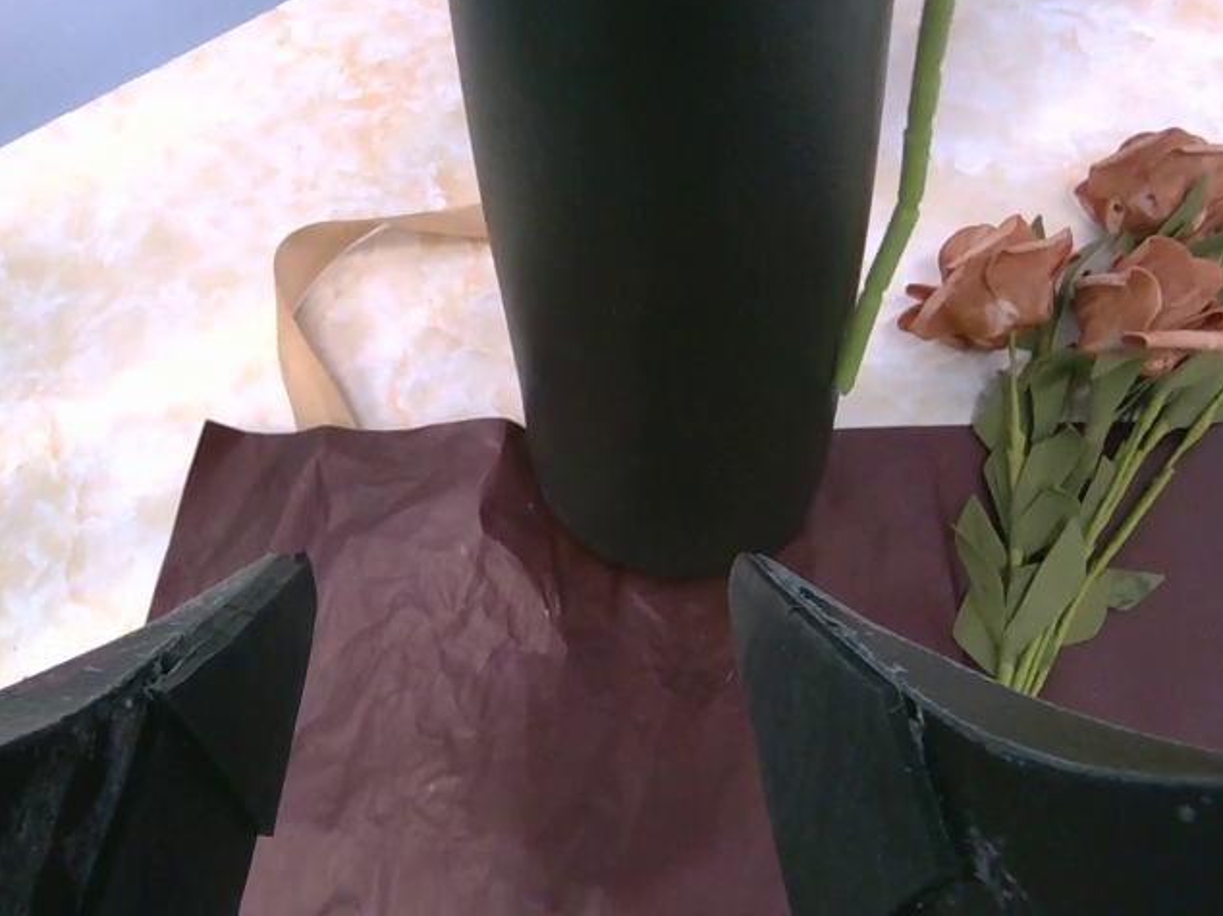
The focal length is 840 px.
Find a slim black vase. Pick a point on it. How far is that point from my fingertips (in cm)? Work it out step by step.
Where the fingertips would meet: pixel (516, 574), depth ≈ 14.9 cm
Slim black vase: pixel (672, 110), depth ≈ 13.4 cm
Ahead = object depth − fingertip depth = 13.4 − 14.9 = -1.5 cm
Right of the fingertips ≈ 2.5 cm
Down from the fingertips ≈ -7.6 cm
Total distance = √(ahead² + right² + down²) = √((-1.5)² + 2.5² + (-7.6)²) = 8.1 cm
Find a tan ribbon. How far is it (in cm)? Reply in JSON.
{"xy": [313, 249], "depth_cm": 35.8}
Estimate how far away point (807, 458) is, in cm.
23.8
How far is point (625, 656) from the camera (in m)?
0.262
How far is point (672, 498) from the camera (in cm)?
23.1
